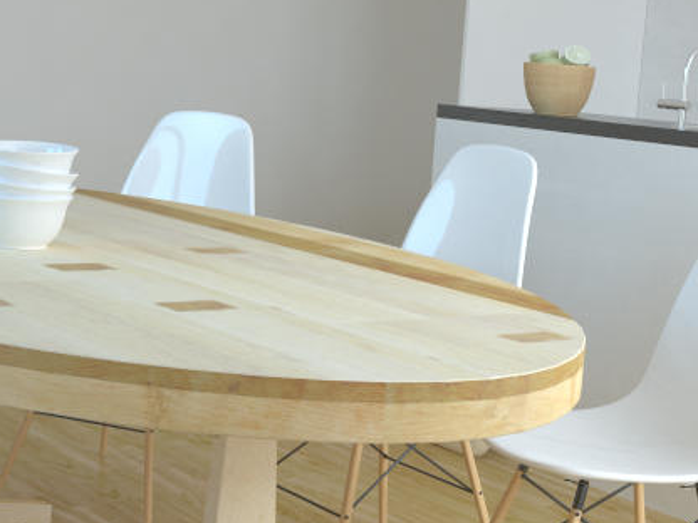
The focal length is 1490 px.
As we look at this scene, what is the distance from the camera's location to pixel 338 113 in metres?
6.88

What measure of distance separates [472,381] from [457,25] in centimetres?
579

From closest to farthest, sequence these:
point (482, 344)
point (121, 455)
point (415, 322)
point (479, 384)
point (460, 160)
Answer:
point (479, 384) < point (482, 344) < point (415, 322) < point (460, 160) < point (121, 455)

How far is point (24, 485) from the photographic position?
3.57m

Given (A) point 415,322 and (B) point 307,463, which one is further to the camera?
(B) point 307,463

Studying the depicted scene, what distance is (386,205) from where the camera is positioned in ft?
23.4

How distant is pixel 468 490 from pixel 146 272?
3.60ft

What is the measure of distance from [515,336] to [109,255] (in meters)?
0.74

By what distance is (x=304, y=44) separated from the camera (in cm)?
671

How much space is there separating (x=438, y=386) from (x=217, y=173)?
2.21 metres

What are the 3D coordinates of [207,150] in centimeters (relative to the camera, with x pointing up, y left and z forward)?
(28, 35, 372)

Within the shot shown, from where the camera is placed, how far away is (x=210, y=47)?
6.43 m

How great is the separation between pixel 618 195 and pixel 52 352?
7.95ft

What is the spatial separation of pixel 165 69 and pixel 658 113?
2078 millimetres

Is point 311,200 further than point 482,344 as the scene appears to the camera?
Yes

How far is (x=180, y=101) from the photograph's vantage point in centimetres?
638

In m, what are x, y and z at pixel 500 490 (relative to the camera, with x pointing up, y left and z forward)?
(-0.58, -0.39, 3.78)

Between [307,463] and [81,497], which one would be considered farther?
[307,463]

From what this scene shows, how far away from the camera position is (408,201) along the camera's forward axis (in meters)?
7.20

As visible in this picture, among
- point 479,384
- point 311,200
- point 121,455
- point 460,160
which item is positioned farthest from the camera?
point 311,200

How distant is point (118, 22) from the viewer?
20.2 ft

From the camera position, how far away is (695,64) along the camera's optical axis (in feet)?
19.2

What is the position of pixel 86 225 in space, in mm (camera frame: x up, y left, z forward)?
(65, 465, 2666)
